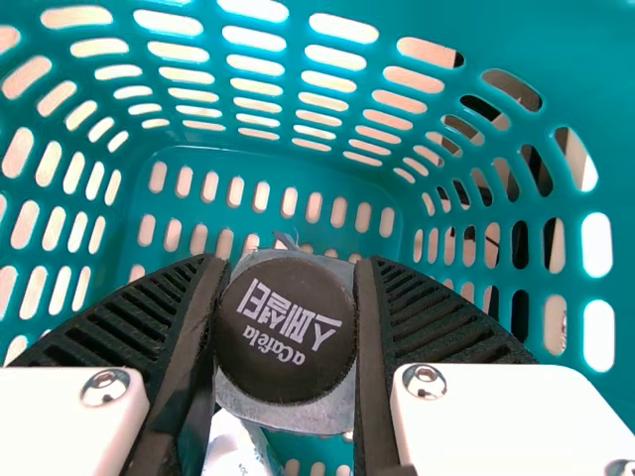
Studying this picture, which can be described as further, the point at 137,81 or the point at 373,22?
the point at 137,81

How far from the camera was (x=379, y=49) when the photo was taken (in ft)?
0.49

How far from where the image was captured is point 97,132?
212 millimetres

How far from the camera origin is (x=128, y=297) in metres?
0.10

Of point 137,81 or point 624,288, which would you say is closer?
point 624,288

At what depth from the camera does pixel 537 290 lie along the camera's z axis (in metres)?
0.15

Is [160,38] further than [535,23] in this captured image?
Yes

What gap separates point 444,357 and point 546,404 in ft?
0.07

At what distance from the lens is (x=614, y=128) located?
12.5 cm

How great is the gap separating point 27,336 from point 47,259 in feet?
0.13

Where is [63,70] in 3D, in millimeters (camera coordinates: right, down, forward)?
(-112, -71, 168)

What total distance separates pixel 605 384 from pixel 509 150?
0.10 meters

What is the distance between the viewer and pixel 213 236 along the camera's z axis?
0.27 meters

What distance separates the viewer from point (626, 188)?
123 millimetres

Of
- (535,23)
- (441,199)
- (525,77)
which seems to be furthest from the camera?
(441,199)

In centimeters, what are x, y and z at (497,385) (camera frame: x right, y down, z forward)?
(3.1, 2.7, 6.7)

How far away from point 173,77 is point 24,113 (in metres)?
0.07

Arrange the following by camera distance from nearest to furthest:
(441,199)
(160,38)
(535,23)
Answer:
1. (535,23)
2. (160,38)
3. (441,199)

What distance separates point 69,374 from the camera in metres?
0.07

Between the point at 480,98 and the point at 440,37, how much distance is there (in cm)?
3.8

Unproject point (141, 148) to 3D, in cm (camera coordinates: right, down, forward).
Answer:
(-11.6, -5.5, 25.4)

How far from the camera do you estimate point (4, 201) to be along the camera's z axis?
165 mm

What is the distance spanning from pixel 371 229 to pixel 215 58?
156 millimetres
